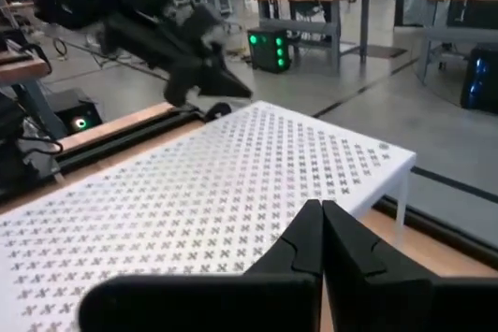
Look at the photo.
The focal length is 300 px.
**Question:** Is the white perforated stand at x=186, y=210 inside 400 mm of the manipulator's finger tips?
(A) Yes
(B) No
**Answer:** (A) Yes

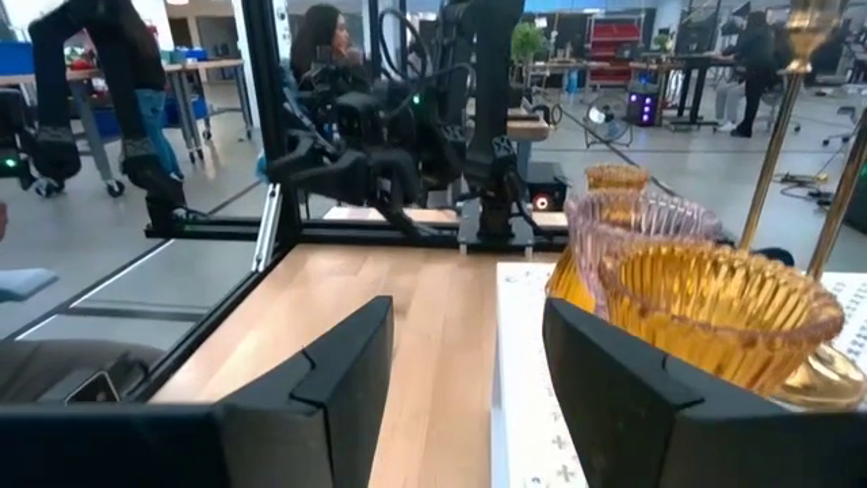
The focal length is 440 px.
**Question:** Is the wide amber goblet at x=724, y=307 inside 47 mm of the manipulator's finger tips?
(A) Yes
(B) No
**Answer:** (B) No

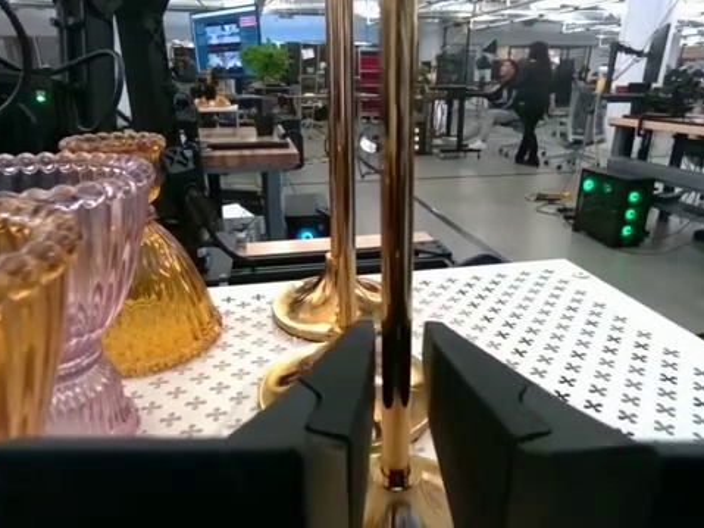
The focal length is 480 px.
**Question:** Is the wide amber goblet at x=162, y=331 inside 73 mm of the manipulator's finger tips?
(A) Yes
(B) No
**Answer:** (B) No

